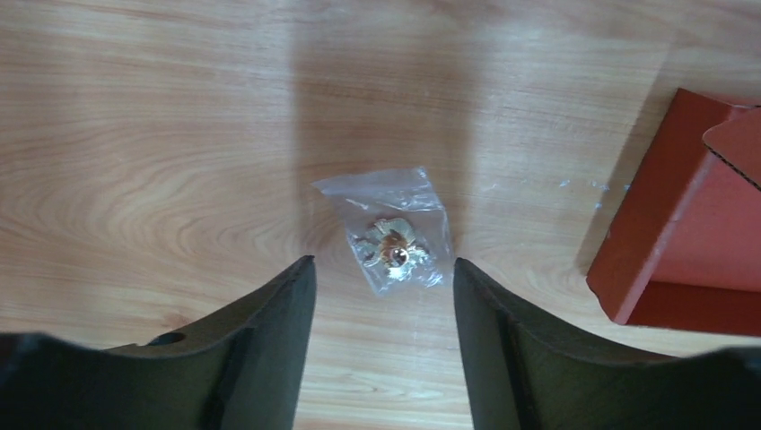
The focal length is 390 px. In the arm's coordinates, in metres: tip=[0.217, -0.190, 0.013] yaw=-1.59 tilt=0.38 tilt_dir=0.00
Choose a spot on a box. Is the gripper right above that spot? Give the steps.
Box: pixel (675, 270)
Spot straight below the gripper: (384, 252)
Gap right in the picture ~ 0.121 m
Gap up in the picture ~ -0.006 m
Picture right, in the arm's axes = (cos(yaw), sin(yaw)) = (cos(-1.59), sin(-1.59)) = (-0.019, -1.000)
Picture up, in the arm's axes = (-sin(yaw), cos(yaw)) = (1.000, -0.019)
Move = gap right * picture right + gap up * picture up = 0.121 * (-0.019, -1.000) + (-0.006) * (1.000, -0.019) = (-0.008, -0.121) m
Target = tip + move = (0.217, -0.190) + (-0.008, -0.121) = (0.209, -0.311) m
Length of the move = sqrt((-0.008)**2 + (-0.121)**2) = 0.121 m
Lined up (within 0.02 m)? 0.121 >= 0.02, so no
